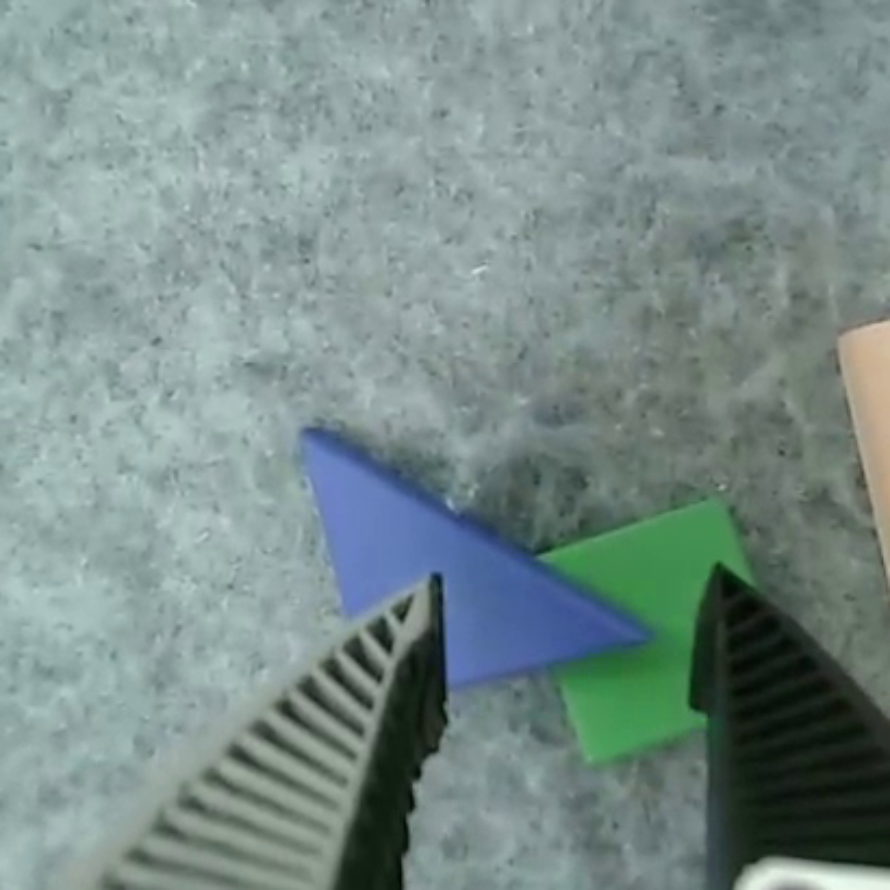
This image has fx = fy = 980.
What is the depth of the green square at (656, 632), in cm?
16.0
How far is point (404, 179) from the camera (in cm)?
17.7
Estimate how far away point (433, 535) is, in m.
0.157
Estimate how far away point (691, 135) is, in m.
0.178
